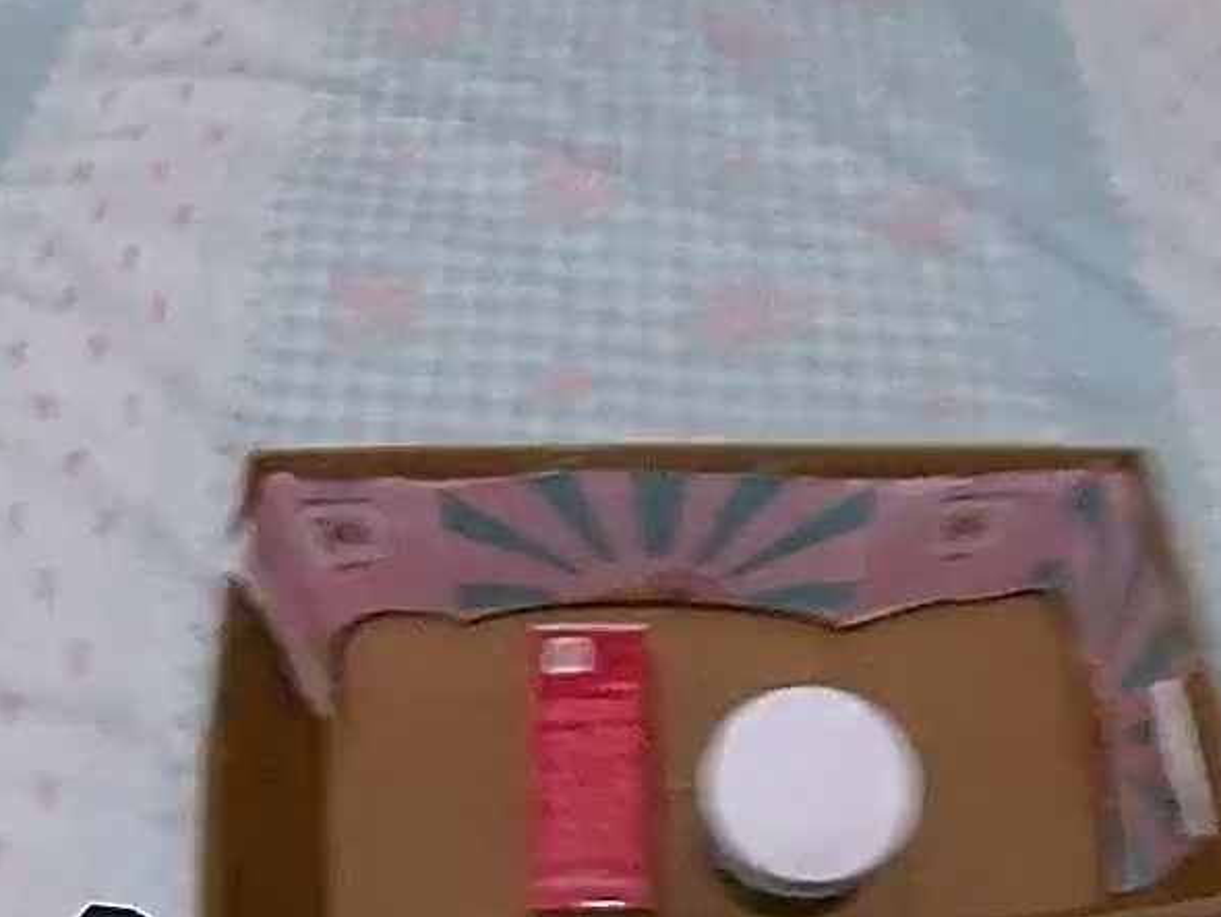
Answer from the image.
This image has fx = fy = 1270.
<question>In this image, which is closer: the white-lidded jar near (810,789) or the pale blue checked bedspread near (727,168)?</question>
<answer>Closer: the white-lidded jar</answer>
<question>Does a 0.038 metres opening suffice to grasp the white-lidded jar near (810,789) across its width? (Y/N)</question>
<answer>N</answer>
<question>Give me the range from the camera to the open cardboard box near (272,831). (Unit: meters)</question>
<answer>I'd estimate 0.385 metres.</answer>
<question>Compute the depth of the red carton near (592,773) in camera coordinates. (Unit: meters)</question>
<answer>Maybe 0.421 metres.</answer>
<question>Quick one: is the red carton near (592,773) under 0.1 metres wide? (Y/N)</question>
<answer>Y</answer>
